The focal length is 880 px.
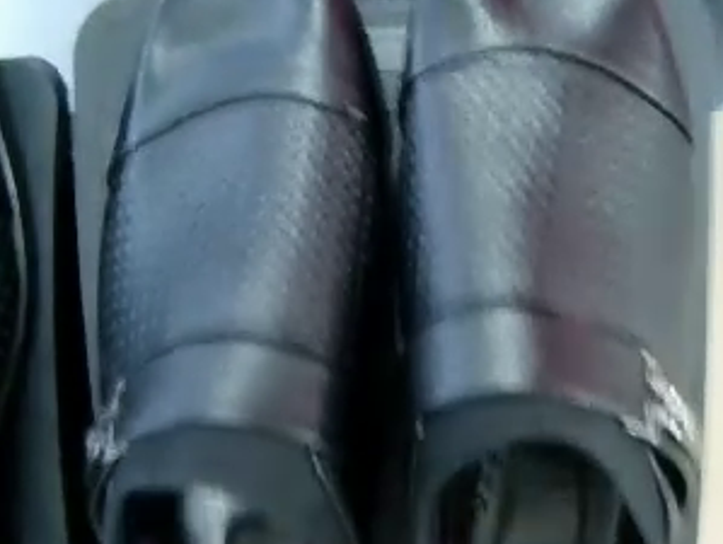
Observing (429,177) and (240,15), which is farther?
(240,15)

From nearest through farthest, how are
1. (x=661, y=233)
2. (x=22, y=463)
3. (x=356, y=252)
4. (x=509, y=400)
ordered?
(x=509, y=400), (x=661, y=233), (x=356, y=252), (x=22, y=463)

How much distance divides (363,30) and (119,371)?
0.118m

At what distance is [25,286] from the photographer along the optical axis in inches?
11.19

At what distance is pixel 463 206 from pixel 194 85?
0.085 metres

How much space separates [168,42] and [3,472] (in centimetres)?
16.5

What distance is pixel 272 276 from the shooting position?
8.21 inches

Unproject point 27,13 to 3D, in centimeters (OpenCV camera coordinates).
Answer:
(-60.7, -47.4, 148.0)

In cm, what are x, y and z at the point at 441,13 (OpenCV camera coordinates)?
(2.0, -6.7, 22.2)

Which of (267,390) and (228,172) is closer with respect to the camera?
(267,390)

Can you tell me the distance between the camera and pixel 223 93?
0.756 ft

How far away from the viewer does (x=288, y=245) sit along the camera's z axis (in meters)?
0.212

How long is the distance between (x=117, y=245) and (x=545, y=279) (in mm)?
115

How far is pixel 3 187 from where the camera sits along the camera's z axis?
272mm

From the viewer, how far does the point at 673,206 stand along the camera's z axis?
0.669 feet

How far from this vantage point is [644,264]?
0.638ft

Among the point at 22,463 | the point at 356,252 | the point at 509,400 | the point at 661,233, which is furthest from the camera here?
the point at 22,463

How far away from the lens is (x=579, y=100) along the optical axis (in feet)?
0.666

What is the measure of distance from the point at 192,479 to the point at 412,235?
0.077 metres

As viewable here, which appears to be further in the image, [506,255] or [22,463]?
[22,463]

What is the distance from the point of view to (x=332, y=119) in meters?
0.225

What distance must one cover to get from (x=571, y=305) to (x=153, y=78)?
0.135 m

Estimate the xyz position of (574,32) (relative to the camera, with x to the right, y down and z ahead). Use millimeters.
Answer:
(51, -60, 209)
